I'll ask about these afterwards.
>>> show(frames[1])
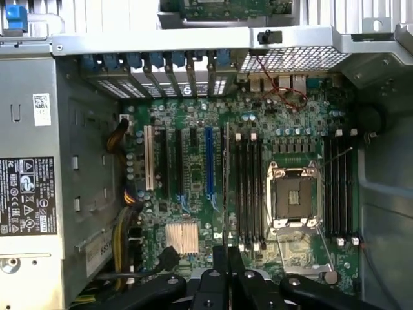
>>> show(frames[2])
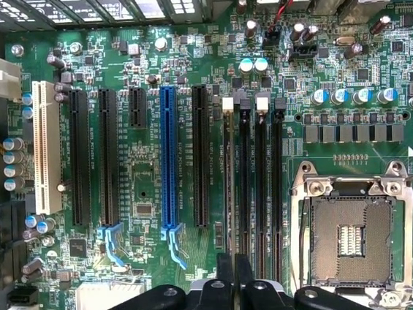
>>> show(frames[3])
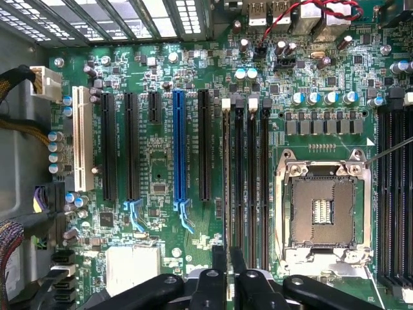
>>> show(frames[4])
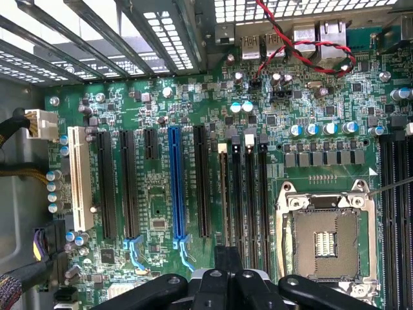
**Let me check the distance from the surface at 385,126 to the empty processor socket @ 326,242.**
about 4.0 in

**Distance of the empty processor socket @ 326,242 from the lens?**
about 8.0 in

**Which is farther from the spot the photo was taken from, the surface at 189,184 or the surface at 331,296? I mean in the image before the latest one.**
the surface at 189,184

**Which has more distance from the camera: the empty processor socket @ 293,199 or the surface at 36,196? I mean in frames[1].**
the empty processor socket @ 293,199

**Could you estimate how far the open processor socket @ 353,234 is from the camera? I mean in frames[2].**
about 7.2 in

